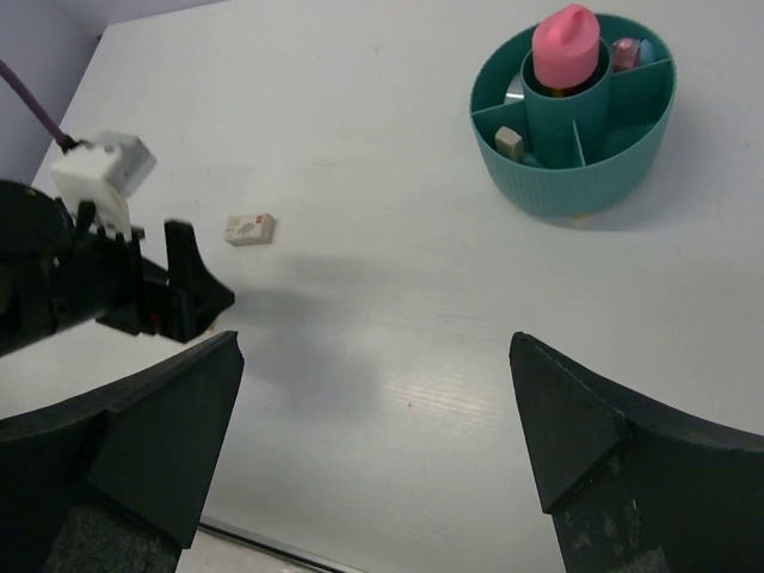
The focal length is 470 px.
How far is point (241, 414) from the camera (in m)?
0.464
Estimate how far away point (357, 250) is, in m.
0.483
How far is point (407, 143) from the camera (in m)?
0.507
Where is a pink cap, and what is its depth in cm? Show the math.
Pixel: (566, 41)
Opposite edges: (533, 47), (598, 47)
Apparent span = 598 - 533 = 65 px
Actual span ≈ 4.1 cm
Depth = focal length × actual span / apparent span = 470 × 4.1 / 65 = 29.6 cm
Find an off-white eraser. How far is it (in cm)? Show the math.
Pixel: (245, 229)
Opposite edges: (249, 214), (250, 244)
Apparent span = √((250 - 249)² + (244 - 214)²) = 30 px
Actual span ≈ 3.5 cm
Depth = focal length × actual span / apparent span = 470 × 3.5 / 30 = 54.8 cm
